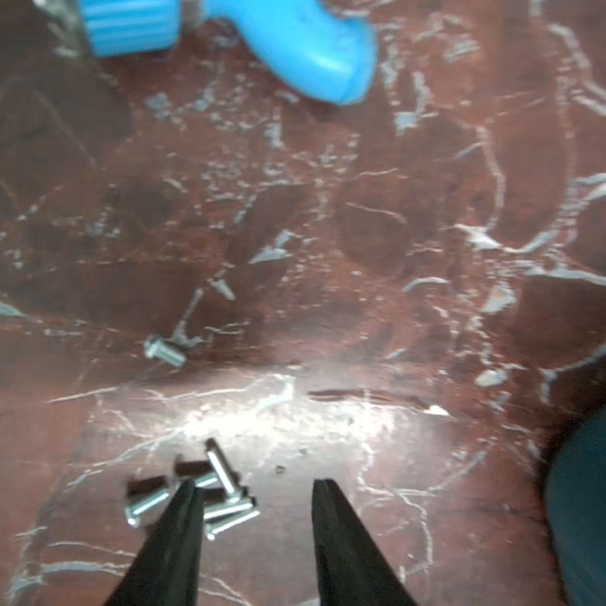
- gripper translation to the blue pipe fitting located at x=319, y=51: right by 1.7 centimetres / up by 10.3 centimetres / forward by 4.7 centimetres
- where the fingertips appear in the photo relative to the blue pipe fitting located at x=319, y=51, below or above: below
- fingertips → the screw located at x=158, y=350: 5.6 centimetres
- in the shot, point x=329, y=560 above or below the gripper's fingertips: below
